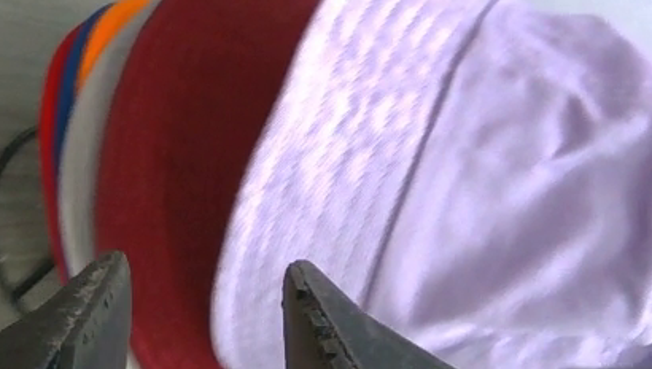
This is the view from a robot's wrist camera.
Which one is closer to the lens, pixel (473,128) or pixel (96,121), in this image? -> Pixel (473,128).
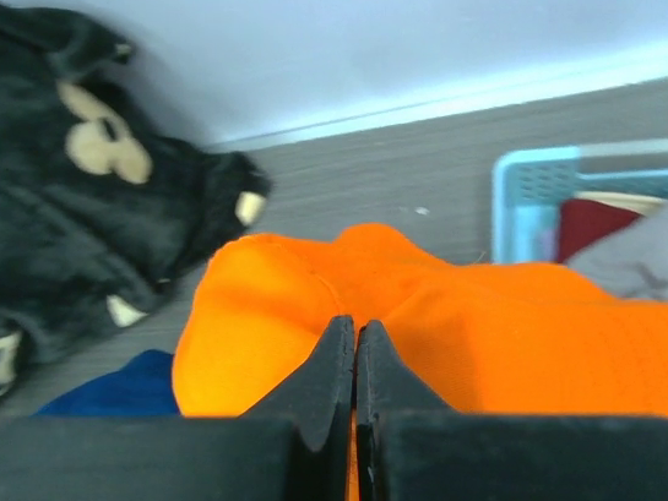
Which one is closer to the lens, pixel (135,79) or pixel (1,196), in this image? -> Pixel (1,196).
